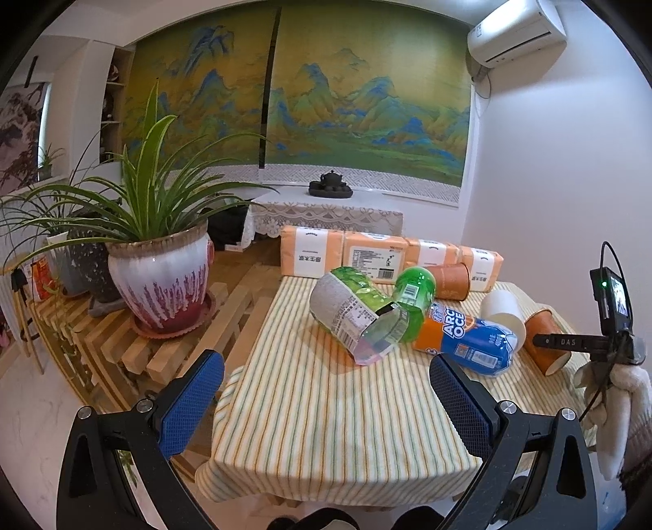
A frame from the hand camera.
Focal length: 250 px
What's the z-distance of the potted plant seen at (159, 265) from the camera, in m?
0.24 metres
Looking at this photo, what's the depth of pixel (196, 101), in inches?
54 inches
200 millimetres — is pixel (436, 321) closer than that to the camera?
No
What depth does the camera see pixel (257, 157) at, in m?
1.59 metres
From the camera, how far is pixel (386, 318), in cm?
24 centimetres
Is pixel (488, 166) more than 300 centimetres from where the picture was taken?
No
